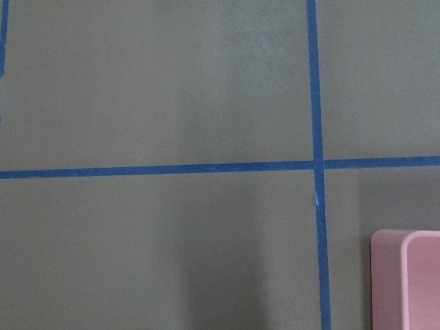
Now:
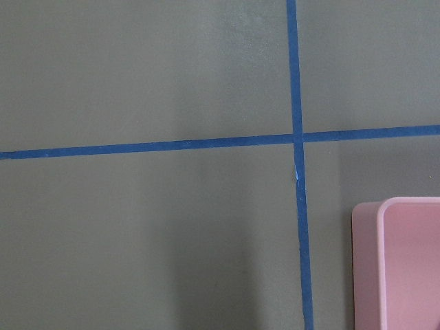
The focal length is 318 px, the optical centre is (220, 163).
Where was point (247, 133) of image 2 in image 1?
[269, 159]
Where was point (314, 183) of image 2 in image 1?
[334, 209]
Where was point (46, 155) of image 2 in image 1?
[74, 174]
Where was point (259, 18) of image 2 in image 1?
[282, 48]
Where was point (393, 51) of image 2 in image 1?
[411, 83]
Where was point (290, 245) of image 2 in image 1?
[310, 269]
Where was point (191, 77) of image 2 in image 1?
[215, 103]
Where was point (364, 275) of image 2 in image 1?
[384, 302]
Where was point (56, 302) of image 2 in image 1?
[80, 319]
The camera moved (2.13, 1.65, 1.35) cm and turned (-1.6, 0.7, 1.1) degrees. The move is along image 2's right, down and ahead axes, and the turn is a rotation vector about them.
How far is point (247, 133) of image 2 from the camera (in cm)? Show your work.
Same point in image 1: (269, 159)
Lens distortion: small
Corrected for the turn = (269, 159) rotated by (1.6, -0.7, -1.1) degrees = (265, 149)
Shift in x = 265 − 247 = 18 px
Pixels from centre = 265 − 220 = 45 px
Depth = (focal length × move right − pixels from centre × move ahead) / shift = (318 × 2.13 − 45 × 1.35) / 18 = (677.34 − 60.75) / 18 = 616.59 / 18 = 34.3 cm
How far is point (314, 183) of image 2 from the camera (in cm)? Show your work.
Same point in image 1: (334, 209)
Lens distortion: small
Corrected for the turn = (334, 209) rotated by (1.6, -0.7, -1.1) degrees = (330, 198)
Shift in x = 330 − 314 = 16 px
Pixels from centre = 330 − 220 = 110 px
Depth = (focal length × move right − pixels from centre × move ahead) / shift = (318 × 2.13 − 110 × 1.35) / 16 = (677.34 − 148.5) / 16 = 528.84 / 16 = 33.1 cm
